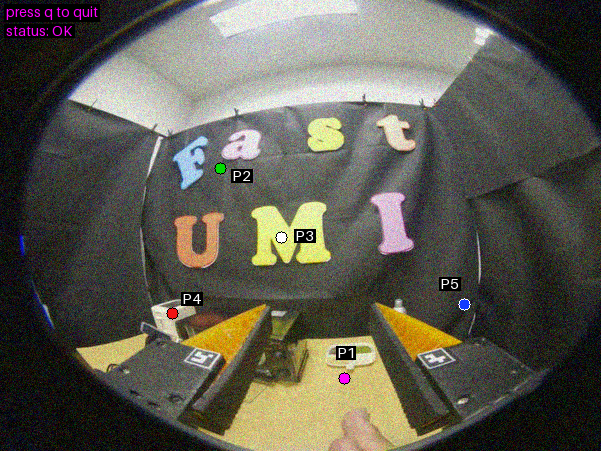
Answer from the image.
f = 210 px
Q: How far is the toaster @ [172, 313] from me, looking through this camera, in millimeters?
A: 627
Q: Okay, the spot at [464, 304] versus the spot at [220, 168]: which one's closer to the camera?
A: spot at [464, 304]
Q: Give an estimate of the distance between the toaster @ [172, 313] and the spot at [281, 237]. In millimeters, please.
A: 623
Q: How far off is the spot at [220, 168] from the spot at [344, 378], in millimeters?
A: 1137
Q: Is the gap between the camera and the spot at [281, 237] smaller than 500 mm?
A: no
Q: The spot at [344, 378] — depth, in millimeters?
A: 378
